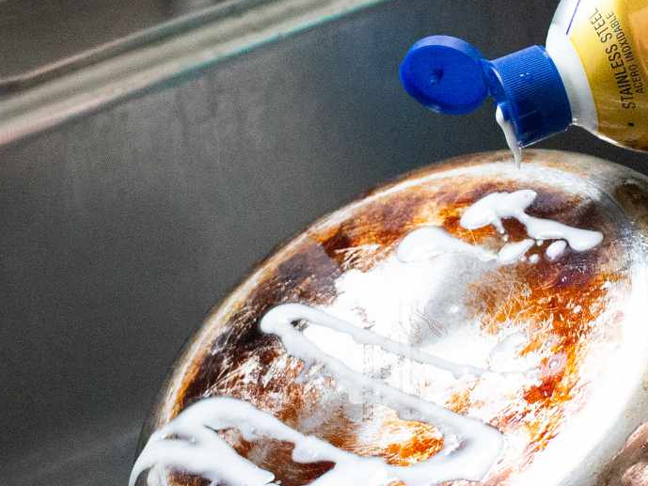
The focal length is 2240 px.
the bottle nozzle longest visible dimension	5.4 centimetres
viewer distance to the bottle nozzle	68.6 centimetres
